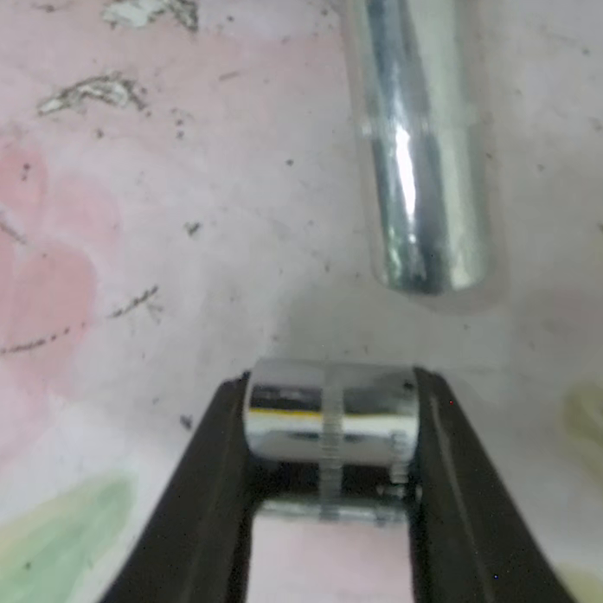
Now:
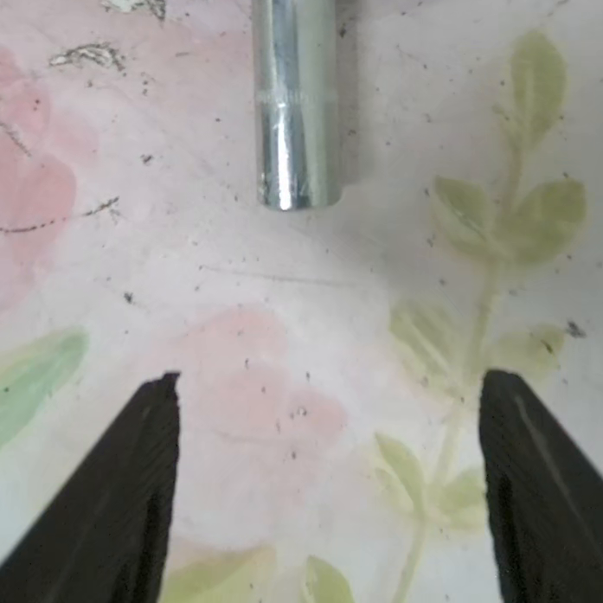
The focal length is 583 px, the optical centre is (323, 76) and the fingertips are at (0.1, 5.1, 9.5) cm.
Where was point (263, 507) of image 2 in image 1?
out of view
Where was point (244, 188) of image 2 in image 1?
[339, 253]
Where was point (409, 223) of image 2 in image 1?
[581, 275]
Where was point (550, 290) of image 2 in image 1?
out of view
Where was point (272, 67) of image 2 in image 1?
[378, 82]
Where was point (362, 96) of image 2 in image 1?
[496, 105]
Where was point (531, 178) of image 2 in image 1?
out of view
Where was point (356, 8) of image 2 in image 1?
out of view
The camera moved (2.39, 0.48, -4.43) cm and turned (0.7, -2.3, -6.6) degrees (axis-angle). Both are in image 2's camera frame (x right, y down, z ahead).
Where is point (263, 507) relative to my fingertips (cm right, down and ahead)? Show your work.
Match in image 1: out of view, so can't triangulate
Depth by eye ≈ 15.5 cm
Right of the camera ≈ -1.6 cm
Down from the camera ≈ 10.7 cm
Offset = (right, down, depth) - fingertips = (-1.6, 10.7, 15.5) - (0.1, 5.1, 9.5) = (-1.7, 5.6, 6.0) cm
If I closed now, would that point be between the fingertips? no
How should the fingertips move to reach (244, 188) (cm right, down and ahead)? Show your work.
Match in image 1: (339, 253)
Lens distortion: small
Corrected for the turn = (339, 253) rotated by (-0.7, 2.3, 6.6) degrees = (342, 263)
Shift in x = 342 - 244 = 98 px
Pixels from centre = 342 - 323 = 19 px
Depth = (focal length * move right - pixels from centre * move ahead) / shift = (583 * 2.39 - 19 * (-4.43)) / 98 = (1393.37 - (-84.17)) / 98 = 1477.54 / 98 = 15.1 cm
Right of the camera ≈ -2.0 cm
Down from the camera ≈ 2.7 cm
Offset = (right, down, depth) - fingertips = (-2.0, 2.7, 15.1) - (0.1, 5.1, 9.5) = (-2.1, -2.4, 5.6) cm
If I closed now, would that point be between the fingertips? no
